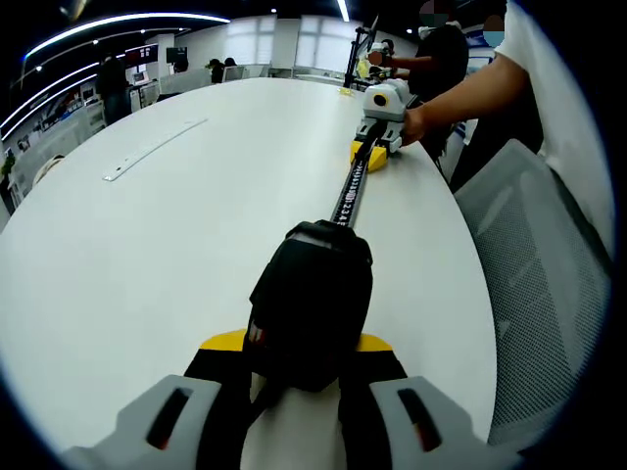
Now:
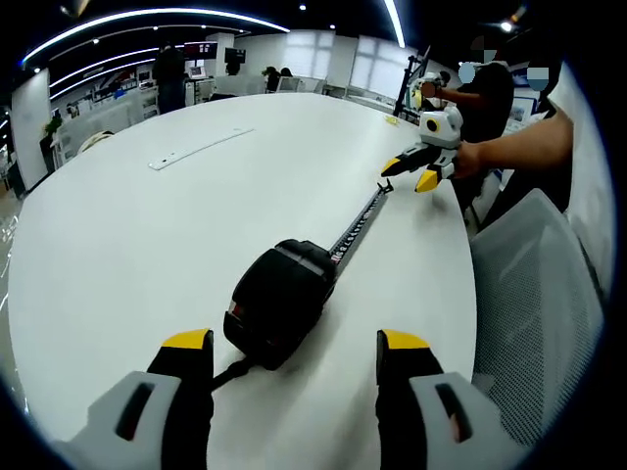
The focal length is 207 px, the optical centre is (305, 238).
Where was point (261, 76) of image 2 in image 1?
[204, 70]
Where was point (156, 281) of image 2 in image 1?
[136, 311]
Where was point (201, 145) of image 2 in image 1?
[154, 145]
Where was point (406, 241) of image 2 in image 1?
[397, 206]
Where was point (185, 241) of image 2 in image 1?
[157, 253]
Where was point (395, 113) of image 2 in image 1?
[346, 85]
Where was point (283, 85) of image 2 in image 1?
[228, 75]
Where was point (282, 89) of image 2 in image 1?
[227, 79]
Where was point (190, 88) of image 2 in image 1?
[135, 96]
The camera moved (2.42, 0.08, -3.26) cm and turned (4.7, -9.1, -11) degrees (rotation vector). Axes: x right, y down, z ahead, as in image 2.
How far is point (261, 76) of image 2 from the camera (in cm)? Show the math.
In image 1: (204, 70)
Lens distortion: too large to triangulate
Estimated depth ≈ 146.7 cm
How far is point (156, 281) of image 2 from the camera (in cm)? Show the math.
In image 1: (136, 311)
Lens distortion: too large to triangulate
Estimated depth ≈ 16.6 cm
